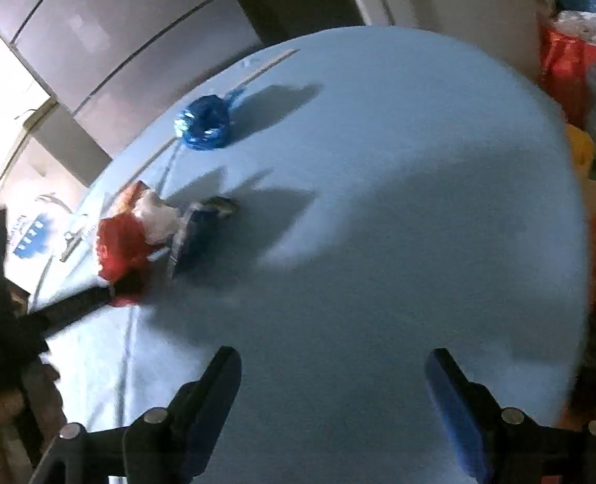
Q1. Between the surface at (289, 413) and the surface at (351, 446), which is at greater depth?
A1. The surface at (289, 413).

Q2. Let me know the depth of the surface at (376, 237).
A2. Approximately 192 mm.

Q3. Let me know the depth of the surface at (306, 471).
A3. Approximately 130 mm.

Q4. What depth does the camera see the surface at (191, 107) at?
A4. Approximately 336 mm.

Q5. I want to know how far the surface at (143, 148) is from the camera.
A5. Approximately 577 mm.

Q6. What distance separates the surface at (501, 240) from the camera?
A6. Approximately 149 mm.

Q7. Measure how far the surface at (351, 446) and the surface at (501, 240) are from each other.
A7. Approximately 134 mm.

